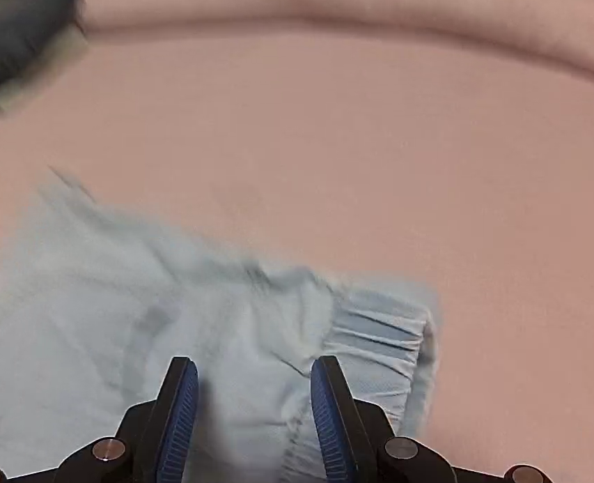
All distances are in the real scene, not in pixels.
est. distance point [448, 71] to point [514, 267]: 23 cm.
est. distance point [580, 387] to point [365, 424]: 13 cm.
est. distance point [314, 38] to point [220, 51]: 10 cm.
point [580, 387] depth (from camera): 15 cm.
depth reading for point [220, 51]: 42 cm.
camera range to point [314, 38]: 42 cm.
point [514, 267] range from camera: 20 cm.
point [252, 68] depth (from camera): 38 cm.
